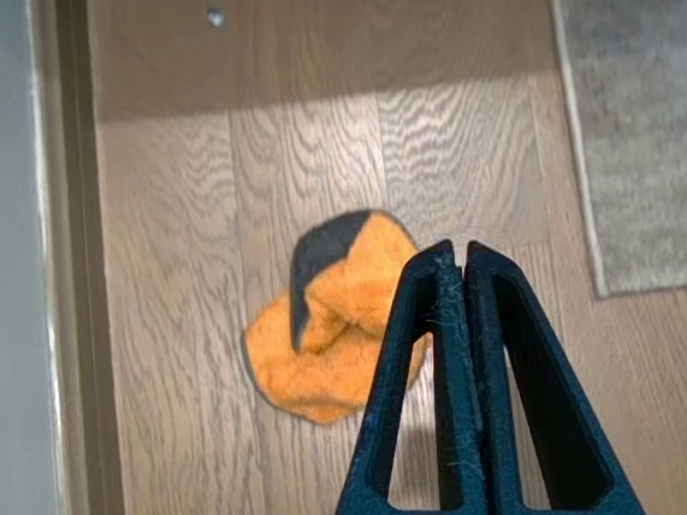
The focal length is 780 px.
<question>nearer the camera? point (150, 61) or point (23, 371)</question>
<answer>point (23, 371)</answer>
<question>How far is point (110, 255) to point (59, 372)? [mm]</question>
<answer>120</answer>
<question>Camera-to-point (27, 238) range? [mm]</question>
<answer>586</answer>
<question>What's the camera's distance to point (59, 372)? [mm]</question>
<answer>595</answer>
